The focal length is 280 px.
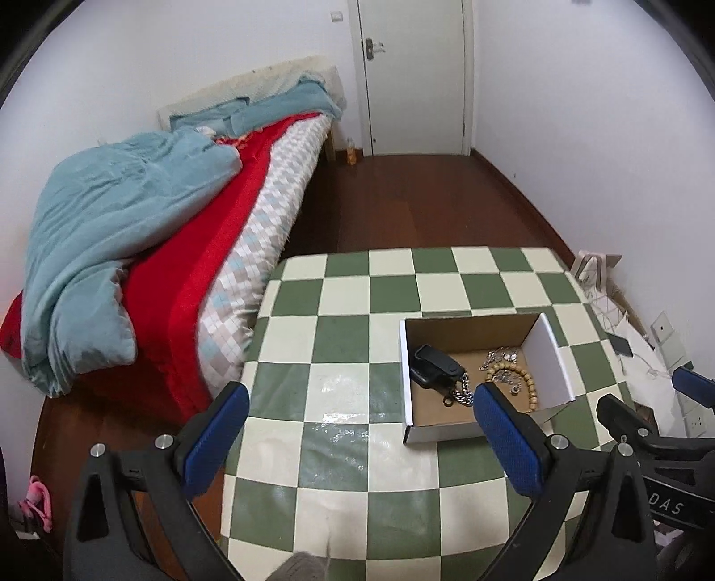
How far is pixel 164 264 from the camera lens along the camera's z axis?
17.47 inches

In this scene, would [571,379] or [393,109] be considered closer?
[571,379]

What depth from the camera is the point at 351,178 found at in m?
1.78

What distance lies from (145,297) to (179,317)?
113 mm

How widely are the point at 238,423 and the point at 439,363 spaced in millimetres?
227

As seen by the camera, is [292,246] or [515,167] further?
[515,167]

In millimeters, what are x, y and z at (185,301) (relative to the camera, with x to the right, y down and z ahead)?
(-280, -3, 378)

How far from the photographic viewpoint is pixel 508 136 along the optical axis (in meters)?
1.37

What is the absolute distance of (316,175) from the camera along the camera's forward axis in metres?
1.89

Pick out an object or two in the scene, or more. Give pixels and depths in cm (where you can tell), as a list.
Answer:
- silver chain (462,393)
- green-and-cream checkered table (339,357): 35.4 cm
- shallow cardboard box (405,371): 25.5 cm
- wooden bead bracelet (529,384)

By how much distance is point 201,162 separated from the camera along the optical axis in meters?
0.61

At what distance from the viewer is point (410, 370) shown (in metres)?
0.32

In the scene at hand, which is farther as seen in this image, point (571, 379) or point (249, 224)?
point (249, 224)

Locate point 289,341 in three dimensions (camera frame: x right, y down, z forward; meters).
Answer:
(-0.100, 0.054, 0.377)

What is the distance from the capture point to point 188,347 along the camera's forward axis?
0.36 m

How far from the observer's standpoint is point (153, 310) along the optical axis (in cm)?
36.5

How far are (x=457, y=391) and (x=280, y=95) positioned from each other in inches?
83.84

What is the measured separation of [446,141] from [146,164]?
219.2cm
